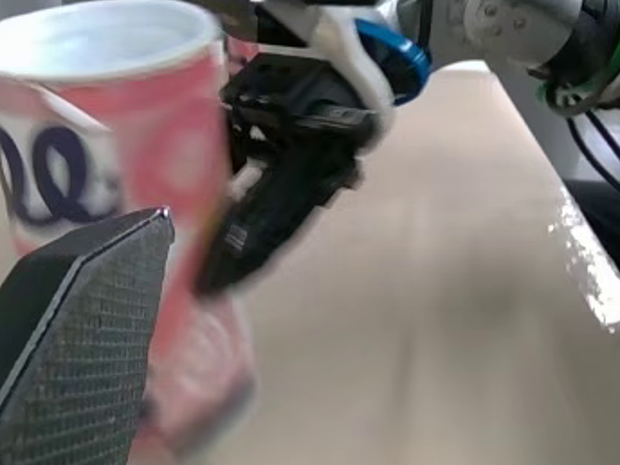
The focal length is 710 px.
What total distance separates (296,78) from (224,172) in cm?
5.6

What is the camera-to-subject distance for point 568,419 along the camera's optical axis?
283 mm

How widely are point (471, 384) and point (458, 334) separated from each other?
34 millimetres

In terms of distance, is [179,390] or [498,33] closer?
[179,390]

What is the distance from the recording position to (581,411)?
0.29m

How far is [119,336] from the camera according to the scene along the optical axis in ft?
0.28

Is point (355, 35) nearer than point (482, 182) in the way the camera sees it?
Yes

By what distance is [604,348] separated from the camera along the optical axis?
1.052 feet

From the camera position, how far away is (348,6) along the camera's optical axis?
0.26m

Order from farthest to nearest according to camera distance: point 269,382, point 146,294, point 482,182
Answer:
point 482,182 > point 269,382 > point 146,294

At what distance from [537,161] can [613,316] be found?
0.597 feet

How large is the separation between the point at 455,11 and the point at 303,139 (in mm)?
126

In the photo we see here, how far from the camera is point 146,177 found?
206 millimetres

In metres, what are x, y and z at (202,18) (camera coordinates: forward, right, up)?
(0.220, -0.033, 0.067)

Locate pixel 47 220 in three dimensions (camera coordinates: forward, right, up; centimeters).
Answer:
(20.9, -7.4, 0.4)

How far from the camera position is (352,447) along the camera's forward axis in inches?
10.79

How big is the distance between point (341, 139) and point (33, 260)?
0.635 feet

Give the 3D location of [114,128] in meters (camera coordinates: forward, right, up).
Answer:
(0.195, -0.053, 0.028)

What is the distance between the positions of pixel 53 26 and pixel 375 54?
0.481 ft

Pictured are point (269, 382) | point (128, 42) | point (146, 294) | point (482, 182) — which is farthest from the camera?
point (482, 182)

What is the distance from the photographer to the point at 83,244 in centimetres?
8.7

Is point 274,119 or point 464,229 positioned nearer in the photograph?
point 274,119

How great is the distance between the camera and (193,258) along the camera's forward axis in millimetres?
233
